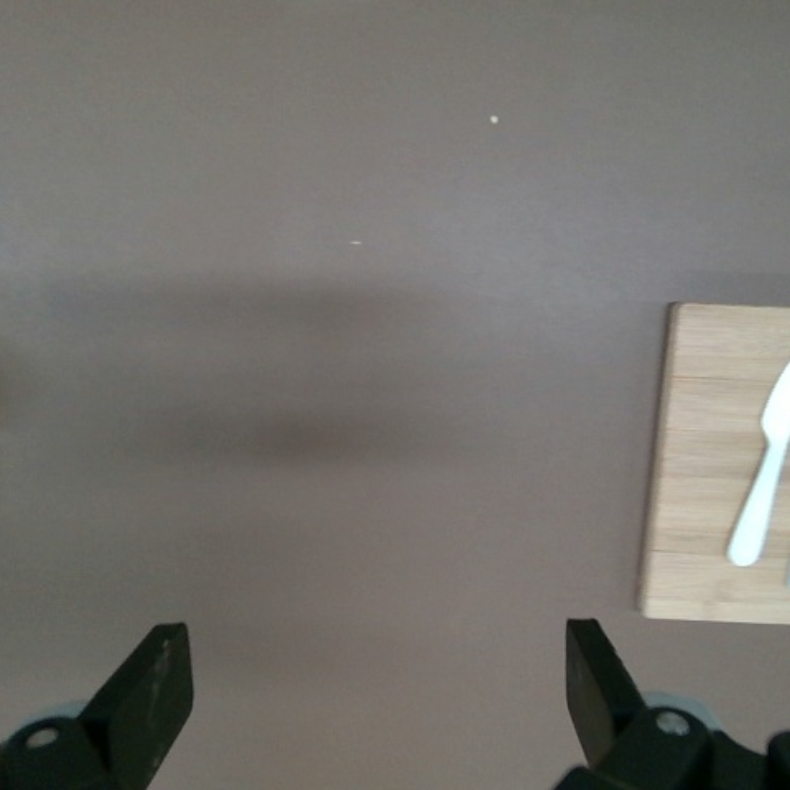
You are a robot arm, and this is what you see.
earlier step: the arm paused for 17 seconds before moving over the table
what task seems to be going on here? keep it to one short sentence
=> it's not certain, but the open gripper over the table may be about to pick up or move something.
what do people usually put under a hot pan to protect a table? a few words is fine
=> a trivet or heat mat
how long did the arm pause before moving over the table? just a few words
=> 17 seconds
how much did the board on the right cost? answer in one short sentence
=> i can't tell the price of the board from a photo.
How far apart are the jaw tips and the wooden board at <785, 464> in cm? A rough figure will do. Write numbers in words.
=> Forty centimetres
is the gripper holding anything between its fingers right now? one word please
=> no
